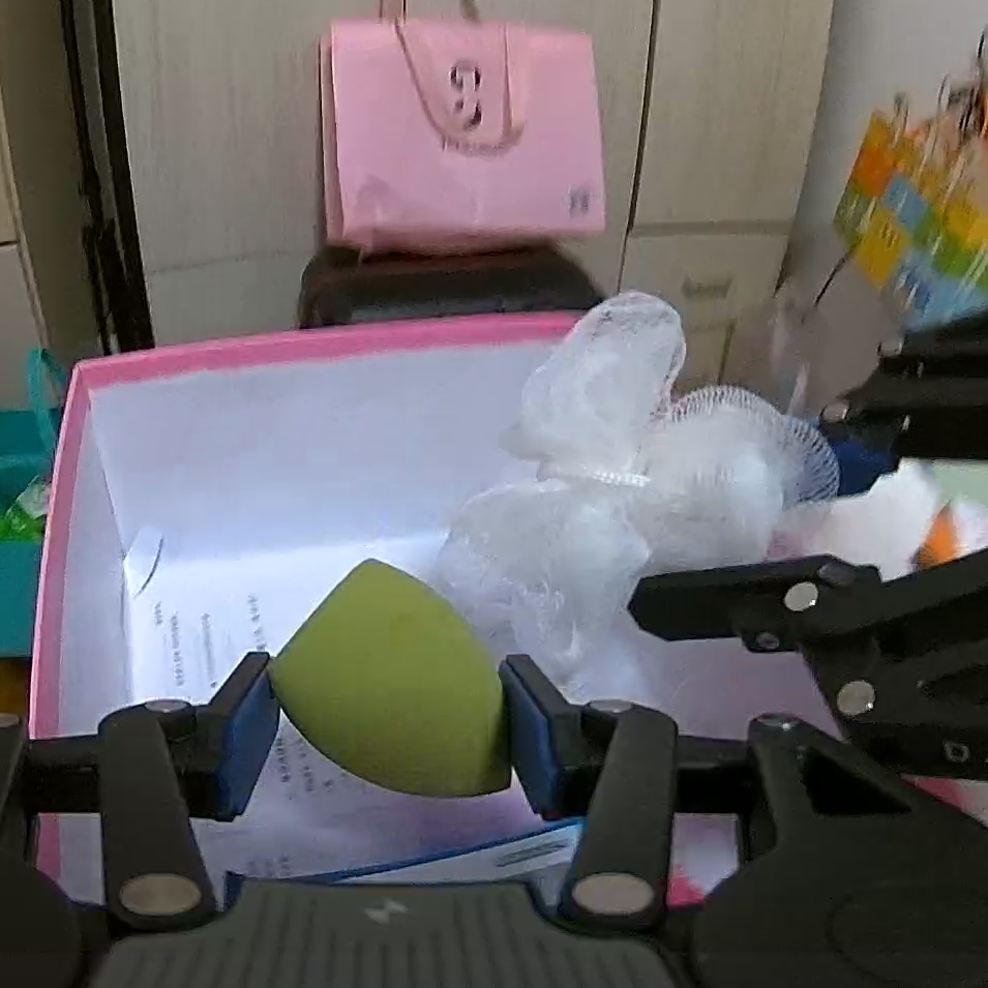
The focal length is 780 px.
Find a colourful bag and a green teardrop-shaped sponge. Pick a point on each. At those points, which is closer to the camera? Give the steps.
Colourful bag: at (461, 135), depth ≈ 79.0 cm
Green teardrop-shaped sponge: at (386, 681), depth ≈ 13.8 cm
Compare the depths: 13.8 < 79.0
Closer: green teardrop-shaped sponge
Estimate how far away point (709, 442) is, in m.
0.148
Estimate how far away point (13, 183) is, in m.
0.897
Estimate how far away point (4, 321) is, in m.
1.015
